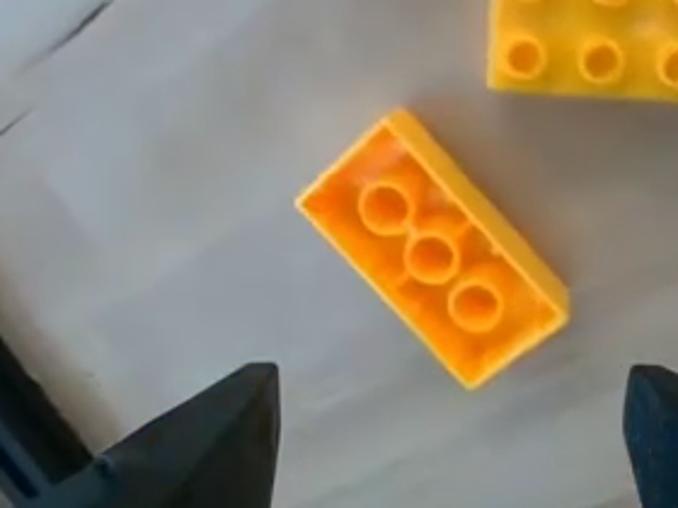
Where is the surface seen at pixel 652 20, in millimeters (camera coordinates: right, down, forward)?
(65, -49, 159)

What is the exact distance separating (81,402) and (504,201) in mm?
153

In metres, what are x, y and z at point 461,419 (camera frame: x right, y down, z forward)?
(0.036, 0.048, 0.225)

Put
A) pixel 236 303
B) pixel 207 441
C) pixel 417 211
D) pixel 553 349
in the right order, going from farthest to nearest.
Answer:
pixel 236 303
pixel 553 349
pixel 417 211
pixel 207 441

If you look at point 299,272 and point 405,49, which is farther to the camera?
point 299,272

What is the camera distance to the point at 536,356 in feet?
0.696

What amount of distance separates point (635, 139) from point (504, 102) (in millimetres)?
33

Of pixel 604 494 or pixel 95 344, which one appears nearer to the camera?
pixel 604 494

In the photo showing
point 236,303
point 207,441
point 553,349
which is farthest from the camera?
point 236,303

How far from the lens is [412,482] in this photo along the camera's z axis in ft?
0.775

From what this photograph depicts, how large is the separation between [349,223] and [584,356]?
0.244 ft

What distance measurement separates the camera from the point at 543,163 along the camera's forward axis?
194 mm

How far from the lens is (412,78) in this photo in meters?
0.197

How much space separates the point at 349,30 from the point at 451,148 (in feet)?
0.128

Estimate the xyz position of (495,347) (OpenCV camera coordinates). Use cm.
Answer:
(3.9, 2.3, 19.3)

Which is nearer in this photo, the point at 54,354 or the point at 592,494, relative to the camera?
the point at 592,494

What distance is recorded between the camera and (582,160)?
19.1 centimetres

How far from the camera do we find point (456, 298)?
0.189 metres

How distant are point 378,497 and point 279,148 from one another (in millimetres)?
111

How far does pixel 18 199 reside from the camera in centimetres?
24.2

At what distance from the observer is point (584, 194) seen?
194 mm

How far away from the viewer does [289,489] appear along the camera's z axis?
0.250 m

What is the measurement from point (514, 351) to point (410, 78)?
73 mm
